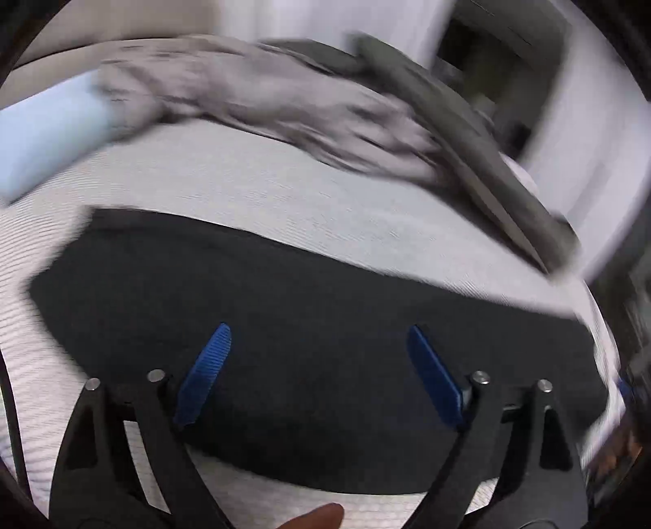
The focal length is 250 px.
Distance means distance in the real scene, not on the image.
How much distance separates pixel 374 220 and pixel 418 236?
0.108 m

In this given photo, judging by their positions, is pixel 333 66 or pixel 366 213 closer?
pixel 366 213

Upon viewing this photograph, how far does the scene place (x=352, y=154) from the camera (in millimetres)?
583

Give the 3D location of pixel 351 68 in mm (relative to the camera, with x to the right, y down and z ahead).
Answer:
(114, -718, 722)

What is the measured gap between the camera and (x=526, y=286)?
21.18 inches

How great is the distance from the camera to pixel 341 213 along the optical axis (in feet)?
1.557

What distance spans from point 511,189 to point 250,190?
633 mm

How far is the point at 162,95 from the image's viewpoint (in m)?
0.418

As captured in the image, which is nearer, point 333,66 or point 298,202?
point 298,202

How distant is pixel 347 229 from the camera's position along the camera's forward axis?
443mm

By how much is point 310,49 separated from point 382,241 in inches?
33.30

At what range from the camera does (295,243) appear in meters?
0.378

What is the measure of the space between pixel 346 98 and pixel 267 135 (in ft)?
0.763

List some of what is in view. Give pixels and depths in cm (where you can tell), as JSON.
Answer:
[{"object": "bed", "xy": [252, 191], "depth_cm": 43.4}, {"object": "pants", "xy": [309, 326]}]

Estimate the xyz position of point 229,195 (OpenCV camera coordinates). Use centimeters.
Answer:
(-15.9, -11.7, 40.8)

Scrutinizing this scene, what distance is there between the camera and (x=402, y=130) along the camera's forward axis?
0.585 meters

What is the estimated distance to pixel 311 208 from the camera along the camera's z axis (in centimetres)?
45.3
